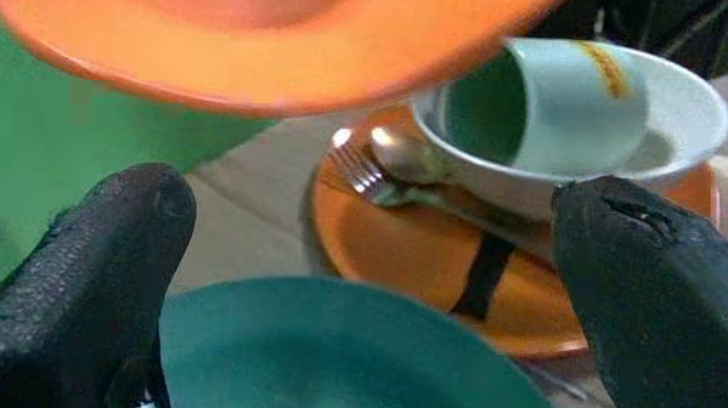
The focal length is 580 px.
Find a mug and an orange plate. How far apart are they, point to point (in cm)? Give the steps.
Mug: at (558, 106), depth ≈ 29.5 cm
Orange plate: at (414, 249), depth ≈ 32.3 cm
Gap in the image plane ≈ 10.4 cm
Depth gap = 32.3 − 29.5 = 2.8 cm
Straight-line distance = √(gap in the image plane² + depth gap²) = √(10.4² + 2.8²) = 10.8 cm
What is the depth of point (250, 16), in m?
0.176
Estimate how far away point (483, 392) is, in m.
0.212
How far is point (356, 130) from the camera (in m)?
0.408
